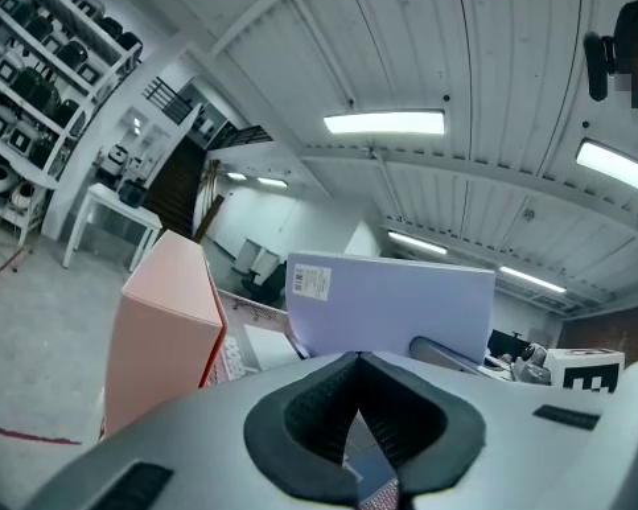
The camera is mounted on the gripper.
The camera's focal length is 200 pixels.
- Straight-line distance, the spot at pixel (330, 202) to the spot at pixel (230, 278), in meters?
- 2.522 m
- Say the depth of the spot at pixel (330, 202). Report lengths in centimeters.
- 412.6 cm
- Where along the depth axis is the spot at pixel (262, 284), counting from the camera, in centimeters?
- 340.2 cm
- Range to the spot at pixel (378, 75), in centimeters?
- 139.5 cm
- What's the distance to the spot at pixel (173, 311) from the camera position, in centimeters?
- 10.1 cm
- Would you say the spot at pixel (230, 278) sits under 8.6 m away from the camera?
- Yes
